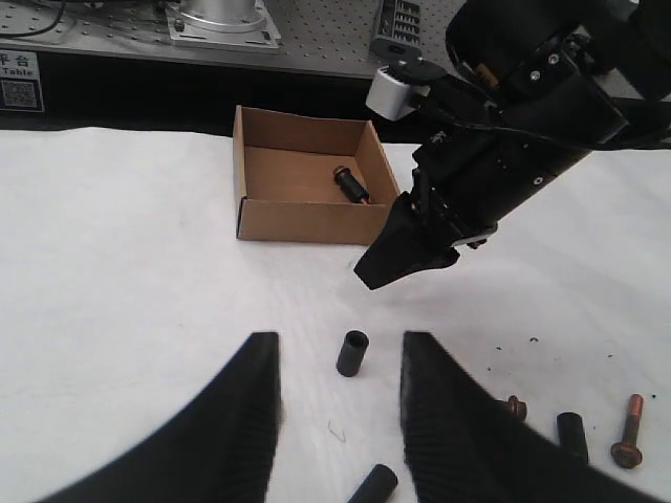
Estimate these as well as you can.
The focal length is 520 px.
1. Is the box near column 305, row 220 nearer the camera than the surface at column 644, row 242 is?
Yes
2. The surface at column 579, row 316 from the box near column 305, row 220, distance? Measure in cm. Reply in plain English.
The distance separating the surface at column 579, row 316 and the box near column 305, row 220 is roughly 27.4 cm.
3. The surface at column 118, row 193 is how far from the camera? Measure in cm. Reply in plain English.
Seen from the camera, the surface at column 118, row 193 lies at a depth of 47.5 cm.
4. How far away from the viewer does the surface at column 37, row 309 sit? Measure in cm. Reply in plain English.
Measured from the camera, the surface at column 37, row 309 is 37.2 cm away.
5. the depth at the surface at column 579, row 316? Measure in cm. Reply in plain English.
The z-distance from the camera to the surface at column 579, row 316 is 49.2 cm.
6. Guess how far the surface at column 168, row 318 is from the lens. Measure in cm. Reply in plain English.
Measured from the camera, the surface at column 168, row 318 is 39.0 cm away.
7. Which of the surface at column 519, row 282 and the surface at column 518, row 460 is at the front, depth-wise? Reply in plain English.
The nearer to the camera, of the surface at column 519, row 282 and the surface at column 518, row 460, is the surface at column 518, row 460.
